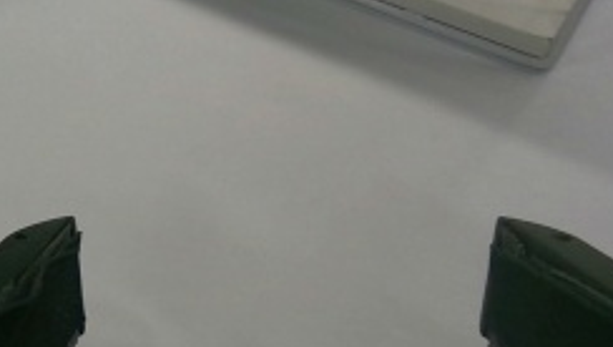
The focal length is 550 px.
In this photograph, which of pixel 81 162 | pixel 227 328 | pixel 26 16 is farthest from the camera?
pixel 26 16

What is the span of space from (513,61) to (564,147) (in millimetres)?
44

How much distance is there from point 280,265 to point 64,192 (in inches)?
3.62

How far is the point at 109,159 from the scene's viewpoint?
21.6 cm

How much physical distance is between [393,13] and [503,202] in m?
0.101

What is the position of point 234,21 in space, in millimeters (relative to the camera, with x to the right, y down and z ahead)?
(-34, -71, 260)

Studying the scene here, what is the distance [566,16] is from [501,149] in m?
0.063

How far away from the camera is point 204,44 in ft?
0.829

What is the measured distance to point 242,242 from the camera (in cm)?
19.6

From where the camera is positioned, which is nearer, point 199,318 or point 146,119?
point 199,318

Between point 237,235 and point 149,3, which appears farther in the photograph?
point 149,3

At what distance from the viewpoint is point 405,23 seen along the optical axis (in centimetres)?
25.7

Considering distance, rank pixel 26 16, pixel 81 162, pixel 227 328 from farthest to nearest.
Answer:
pixel 26 16
pixel 81 162
pixel 227 328

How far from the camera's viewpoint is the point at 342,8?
0.264 meters

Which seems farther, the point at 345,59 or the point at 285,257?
the point at 345,59

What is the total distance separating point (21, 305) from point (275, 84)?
0.183 m

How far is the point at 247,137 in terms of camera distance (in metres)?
0.223

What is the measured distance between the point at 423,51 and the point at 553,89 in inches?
2.11

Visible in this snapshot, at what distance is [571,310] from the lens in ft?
0.254

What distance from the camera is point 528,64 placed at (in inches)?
9.47

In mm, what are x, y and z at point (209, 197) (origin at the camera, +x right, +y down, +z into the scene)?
(-37, 9, 206)

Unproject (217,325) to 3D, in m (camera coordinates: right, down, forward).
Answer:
(-0.030, 0.051, 0.179)

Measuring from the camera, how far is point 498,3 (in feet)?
0.797
